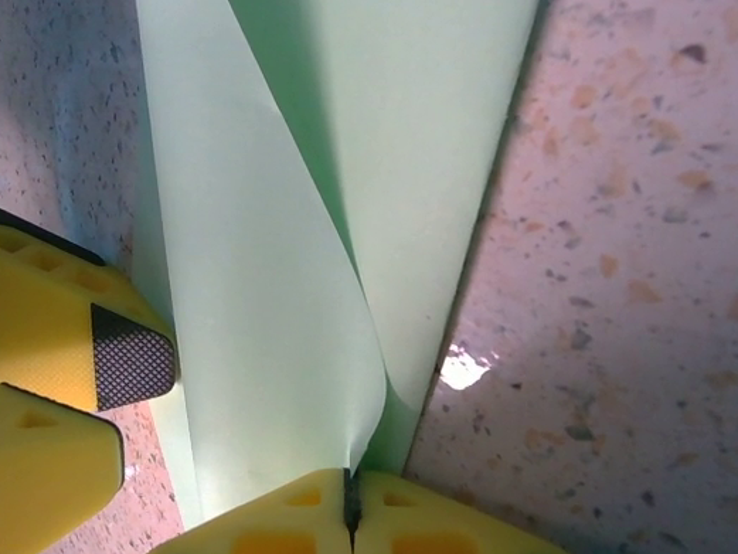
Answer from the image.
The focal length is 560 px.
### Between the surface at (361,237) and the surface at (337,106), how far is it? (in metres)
The distance is about 0.02 m.

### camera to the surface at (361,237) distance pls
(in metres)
Roughly 0.08 m.

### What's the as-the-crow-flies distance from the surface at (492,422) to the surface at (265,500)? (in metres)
It comes to 0.03 m.

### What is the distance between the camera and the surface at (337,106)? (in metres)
Roughly 0.08 m from the viewpoint.

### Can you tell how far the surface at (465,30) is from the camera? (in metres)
Roughly 0.07 m.

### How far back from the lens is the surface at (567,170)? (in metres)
Approximately 0.06 m.

